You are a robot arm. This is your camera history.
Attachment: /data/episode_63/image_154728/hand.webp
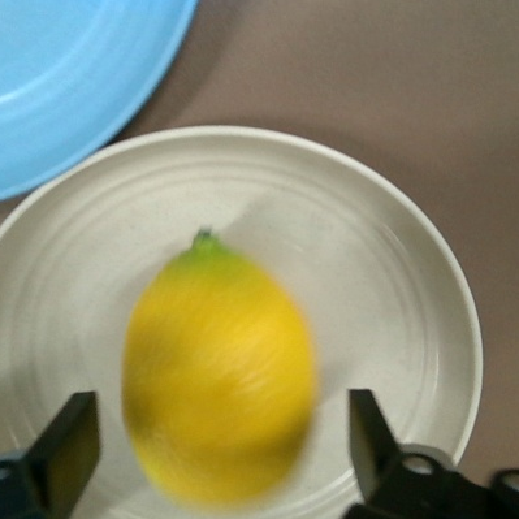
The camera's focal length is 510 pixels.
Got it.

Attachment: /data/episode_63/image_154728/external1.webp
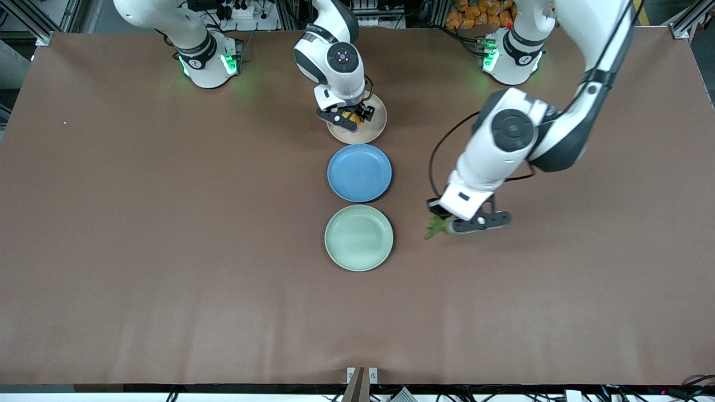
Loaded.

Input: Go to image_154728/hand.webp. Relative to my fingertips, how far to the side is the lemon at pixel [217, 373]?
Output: 2 mm to the left
